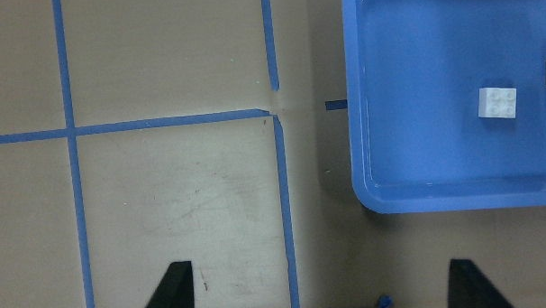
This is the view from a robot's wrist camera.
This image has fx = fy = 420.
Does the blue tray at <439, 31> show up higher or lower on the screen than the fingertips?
Higher
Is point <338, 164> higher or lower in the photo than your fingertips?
Higher
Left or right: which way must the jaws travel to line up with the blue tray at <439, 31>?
Right
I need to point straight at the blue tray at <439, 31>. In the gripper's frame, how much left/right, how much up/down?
15.2 cm to the right and 11.5 cm up
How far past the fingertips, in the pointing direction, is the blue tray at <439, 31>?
About 32.5 cm
